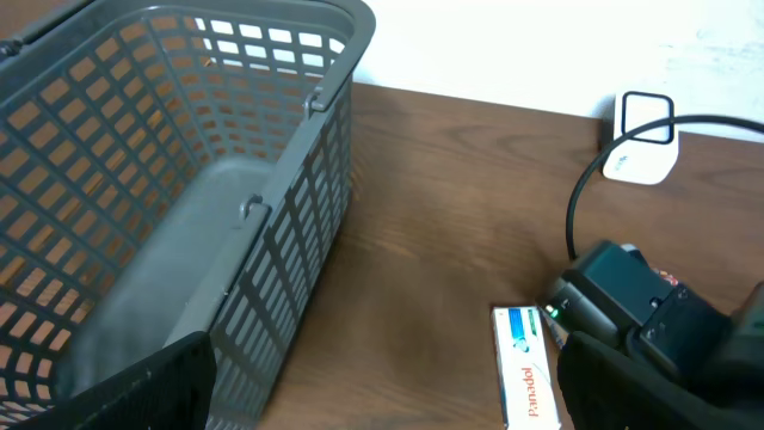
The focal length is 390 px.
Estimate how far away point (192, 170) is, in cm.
54.9
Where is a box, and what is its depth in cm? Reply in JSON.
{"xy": [529, 407], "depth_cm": 38.8}
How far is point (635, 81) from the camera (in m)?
0.611
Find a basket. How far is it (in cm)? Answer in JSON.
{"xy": [176, 97], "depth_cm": 48.3}
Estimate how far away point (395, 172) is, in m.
0.607
